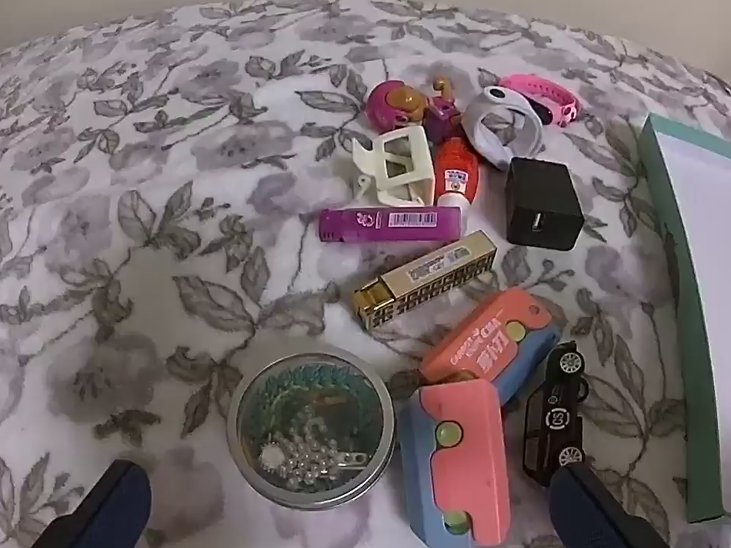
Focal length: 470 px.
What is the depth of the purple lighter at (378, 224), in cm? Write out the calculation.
Real size: about 8.1 cm
Endpoints: (318, 225), (461, 223)
Size in pixels = sqrt((461 - 318)^2 + (225 - 223)^2) = 143 px
Depth = focal length * real size / size in pixels = 470 * 8.1 / 143 = 26.6 cm
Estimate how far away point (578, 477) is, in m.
0.097
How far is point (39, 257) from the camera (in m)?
0.283
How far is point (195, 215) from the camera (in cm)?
28.7
